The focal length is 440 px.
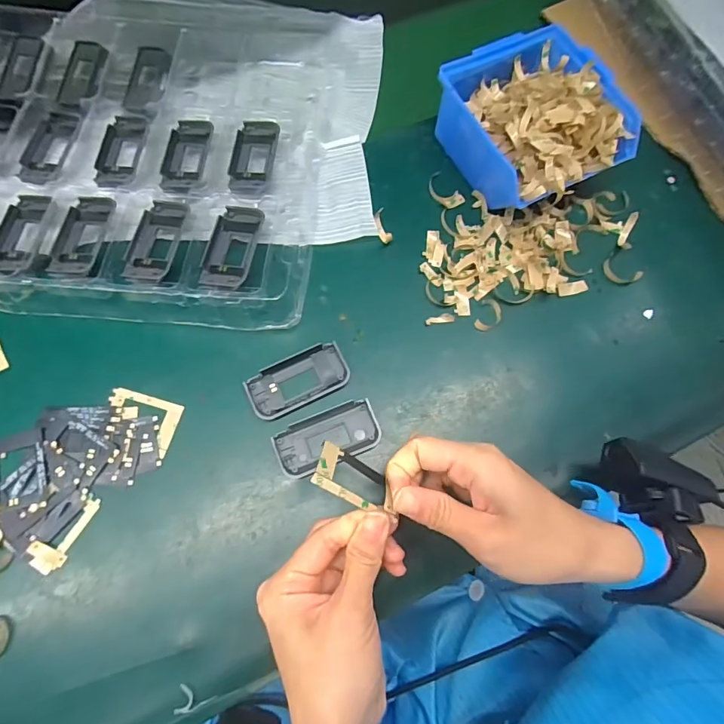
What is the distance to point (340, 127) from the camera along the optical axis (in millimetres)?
422

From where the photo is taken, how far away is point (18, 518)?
0.304 meters

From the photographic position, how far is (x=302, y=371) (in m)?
0.344

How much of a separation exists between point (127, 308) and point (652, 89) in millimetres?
532

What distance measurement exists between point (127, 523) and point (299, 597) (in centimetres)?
14.8

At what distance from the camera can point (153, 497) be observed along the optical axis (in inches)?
12.38

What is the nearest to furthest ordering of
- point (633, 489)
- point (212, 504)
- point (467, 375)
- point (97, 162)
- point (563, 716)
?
point (563, 716), point (633, 489), point (212, 504), point (467, 375), point (97, 162)

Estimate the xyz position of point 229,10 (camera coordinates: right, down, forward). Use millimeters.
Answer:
(-137, -363, 460)

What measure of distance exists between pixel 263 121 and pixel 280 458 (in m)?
0.302

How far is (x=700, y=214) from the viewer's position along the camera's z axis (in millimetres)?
408

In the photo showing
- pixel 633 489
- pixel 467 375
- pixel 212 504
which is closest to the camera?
pixel 633 489

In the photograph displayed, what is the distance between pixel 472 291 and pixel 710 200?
0.833 feet

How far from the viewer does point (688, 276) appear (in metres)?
0.387

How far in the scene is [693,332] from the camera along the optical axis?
1.210 feet

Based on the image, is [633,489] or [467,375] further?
[467,375]

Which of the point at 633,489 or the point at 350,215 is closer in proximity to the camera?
the point at 633,489

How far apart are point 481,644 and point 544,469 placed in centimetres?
17.4

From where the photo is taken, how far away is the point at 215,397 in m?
0.336

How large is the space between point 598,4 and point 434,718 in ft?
2.302

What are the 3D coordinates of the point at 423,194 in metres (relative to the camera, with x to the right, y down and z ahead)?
(0.055, -0.149, 0.395)

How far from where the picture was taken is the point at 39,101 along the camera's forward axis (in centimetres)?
40.1

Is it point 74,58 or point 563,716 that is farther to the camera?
point 74,58

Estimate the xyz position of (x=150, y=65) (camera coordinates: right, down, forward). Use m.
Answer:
(-0.200, -0.280, 0.421)
